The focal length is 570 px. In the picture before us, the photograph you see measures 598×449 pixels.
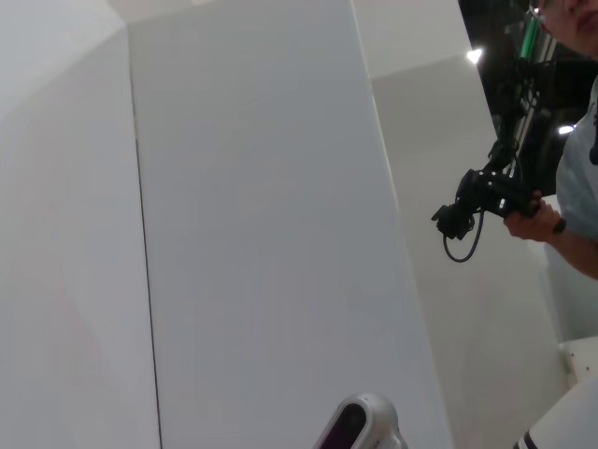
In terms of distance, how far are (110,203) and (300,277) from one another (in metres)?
0.279

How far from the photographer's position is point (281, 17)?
36.00 inches

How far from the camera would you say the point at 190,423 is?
2.521ft

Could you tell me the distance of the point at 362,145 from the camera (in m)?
0.822

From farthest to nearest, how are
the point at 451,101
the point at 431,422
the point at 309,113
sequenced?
the point at 451,101 > the point at 309,113 > the point at 431,422

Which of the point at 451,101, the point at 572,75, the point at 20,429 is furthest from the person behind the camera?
the point at 451,101

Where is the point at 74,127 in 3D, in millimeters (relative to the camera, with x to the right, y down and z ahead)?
(-283, -129, 743)

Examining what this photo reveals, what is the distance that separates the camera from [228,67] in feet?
2.983

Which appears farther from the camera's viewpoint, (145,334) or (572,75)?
(572,75)

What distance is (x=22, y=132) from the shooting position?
638 mm

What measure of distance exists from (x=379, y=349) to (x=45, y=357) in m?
0.397

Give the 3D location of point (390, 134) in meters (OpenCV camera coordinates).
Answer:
(0.427, -0.408, 2.502)

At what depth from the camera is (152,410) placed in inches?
30.10

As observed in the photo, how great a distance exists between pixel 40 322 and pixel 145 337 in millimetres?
211

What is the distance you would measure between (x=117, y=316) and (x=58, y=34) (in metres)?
0.382

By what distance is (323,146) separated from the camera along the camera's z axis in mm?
835

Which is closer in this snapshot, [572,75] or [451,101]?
[572,75]

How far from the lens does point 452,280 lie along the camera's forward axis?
2.184 metres

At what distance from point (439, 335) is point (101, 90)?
1.643 m

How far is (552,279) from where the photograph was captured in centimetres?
252.9

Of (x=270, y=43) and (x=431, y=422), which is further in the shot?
(x=270, y=43)

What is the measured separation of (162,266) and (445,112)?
6.257 ft

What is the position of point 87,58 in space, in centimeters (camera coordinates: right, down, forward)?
(-29.4, -24.1, 82.2)
